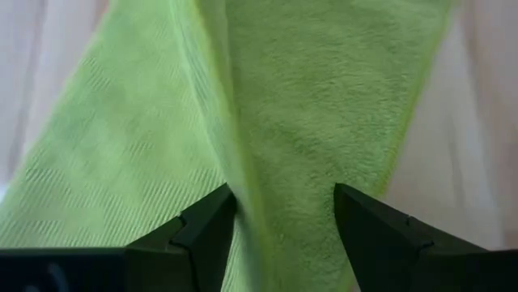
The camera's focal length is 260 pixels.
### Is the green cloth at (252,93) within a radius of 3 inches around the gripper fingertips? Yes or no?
Yes

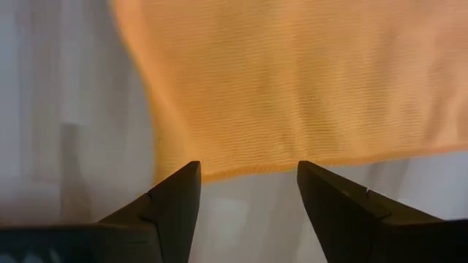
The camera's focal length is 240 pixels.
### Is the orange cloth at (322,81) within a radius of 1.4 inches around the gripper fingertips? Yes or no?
No

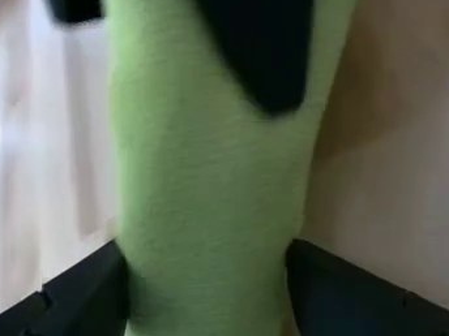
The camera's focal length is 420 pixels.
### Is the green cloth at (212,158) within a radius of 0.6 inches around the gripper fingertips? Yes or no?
No

